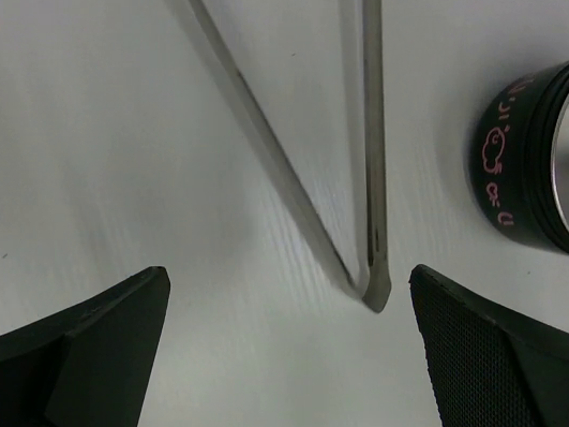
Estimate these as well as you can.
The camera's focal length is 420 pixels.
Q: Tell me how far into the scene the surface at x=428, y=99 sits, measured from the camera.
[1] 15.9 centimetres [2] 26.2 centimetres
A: 2
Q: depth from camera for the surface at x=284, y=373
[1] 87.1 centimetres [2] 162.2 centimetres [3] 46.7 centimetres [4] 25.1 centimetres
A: 4
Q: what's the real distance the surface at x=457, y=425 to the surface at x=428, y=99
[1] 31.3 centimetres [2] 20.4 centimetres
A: 2
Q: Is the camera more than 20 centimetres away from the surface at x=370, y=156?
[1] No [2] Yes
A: 2
